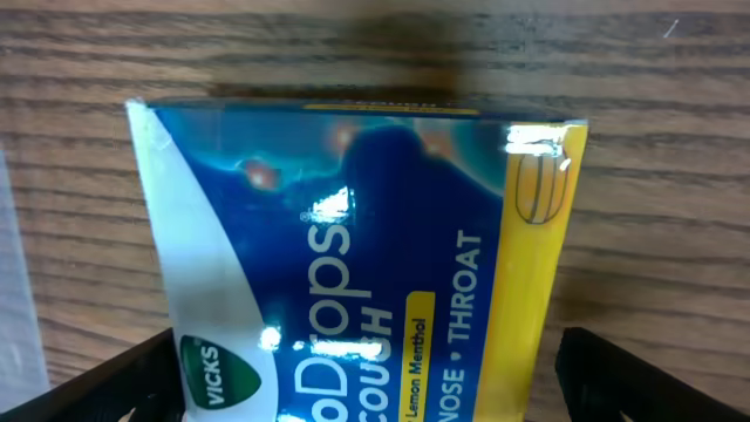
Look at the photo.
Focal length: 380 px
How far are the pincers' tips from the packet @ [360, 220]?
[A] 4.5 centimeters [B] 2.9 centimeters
A
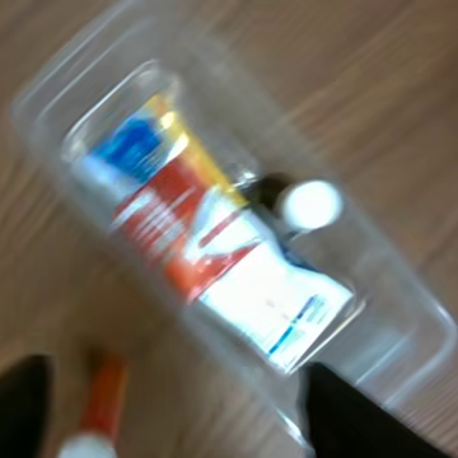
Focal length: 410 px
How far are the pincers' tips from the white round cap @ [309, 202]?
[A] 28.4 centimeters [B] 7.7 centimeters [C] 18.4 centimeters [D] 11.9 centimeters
C
